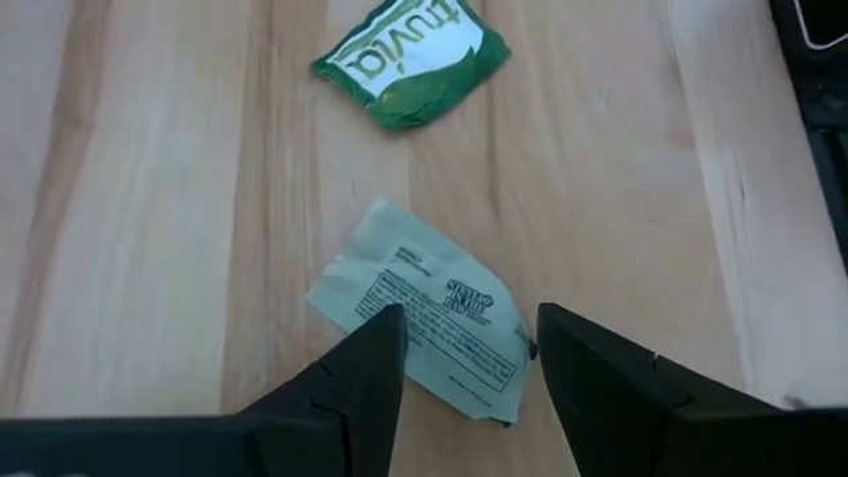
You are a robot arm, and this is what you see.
Q: what is distance of the pale green-white packet at (422, 308) to the camera
A: ~10.8 cm
Q: what is distance of the darker green Truvia packet at (412, 57) to the camera
A: ~12.5 cm
Q: How far must the end effector travel sideways and vertically to aim directly at the pale green-white packet at (422, 308)?
A: left 1.1 cm and up 0.3 cm
